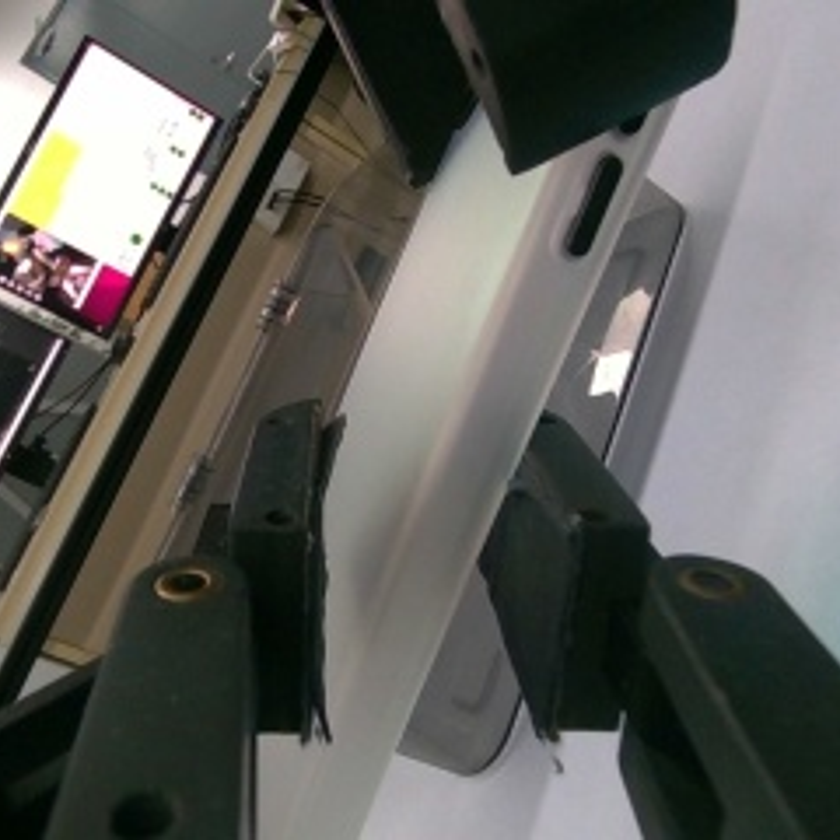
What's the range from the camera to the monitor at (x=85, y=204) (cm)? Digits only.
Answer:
175.0
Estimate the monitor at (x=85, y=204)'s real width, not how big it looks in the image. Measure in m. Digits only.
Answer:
0.334
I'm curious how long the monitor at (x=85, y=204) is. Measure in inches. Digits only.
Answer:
24.7
